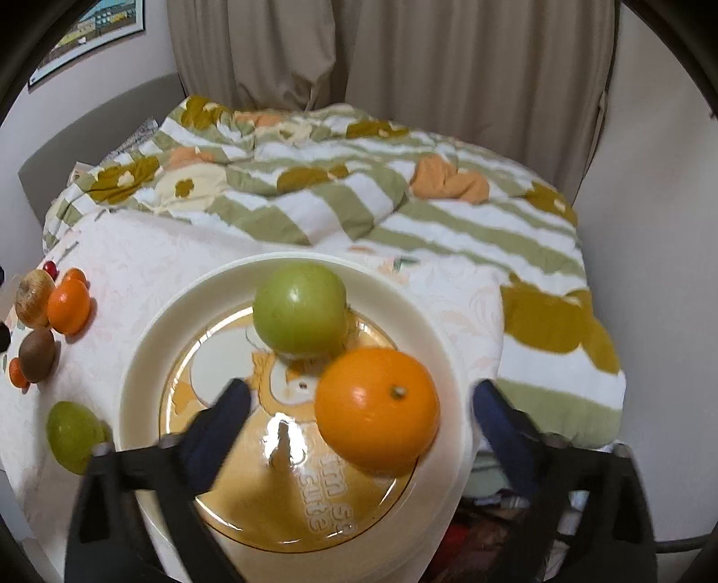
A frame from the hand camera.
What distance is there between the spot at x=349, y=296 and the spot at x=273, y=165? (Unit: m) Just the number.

0.646

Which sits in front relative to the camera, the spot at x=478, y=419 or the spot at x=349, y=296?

spot at x=478, y=419

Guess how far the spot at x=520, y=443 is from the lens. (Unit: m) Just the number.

0.068

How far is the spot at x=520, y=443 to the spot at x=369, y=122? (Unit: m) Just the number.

1.112

